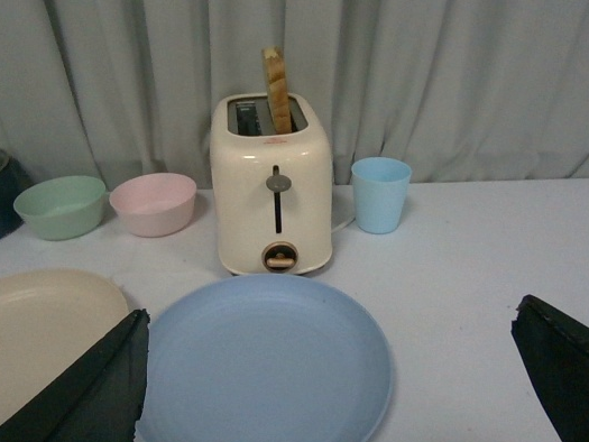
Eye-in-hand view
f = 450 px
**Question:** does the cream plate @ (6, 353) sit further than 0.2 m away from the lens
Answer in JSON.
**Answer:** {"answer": true}

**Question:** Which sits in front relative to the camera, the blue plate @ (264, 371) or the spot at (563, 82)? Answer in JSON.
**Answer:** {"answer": "blue plate @ (264, 371)"}

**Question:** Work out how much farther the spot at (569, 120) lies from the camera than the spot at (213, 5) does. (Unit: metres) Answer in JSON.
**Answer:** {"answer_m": 0.134}

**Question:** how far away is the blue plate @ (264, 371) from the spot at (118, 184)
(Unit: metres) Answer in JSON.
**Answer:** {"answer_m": 0.441}

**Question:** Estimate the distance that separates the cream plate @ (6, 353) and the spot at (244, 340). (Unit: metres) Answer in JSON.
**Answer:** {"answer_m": 0.230}

